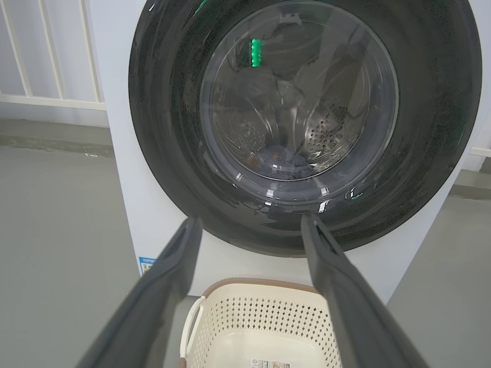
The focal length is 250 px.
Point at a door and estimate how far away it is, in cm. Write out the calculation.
Location: (167, 128)
Edges: (135, 128), (472, 128)
Size in the image = 472 - 135 = 337 px
Actual size ≈ 45.1 cm
Distance = focal length × actual size / size in the image = 250 × 45.1 / 337 = 33.5 cm
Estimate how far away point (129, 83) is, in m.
0.33
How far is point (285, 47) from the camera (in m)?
0.33
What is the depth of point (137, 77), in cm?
32.2
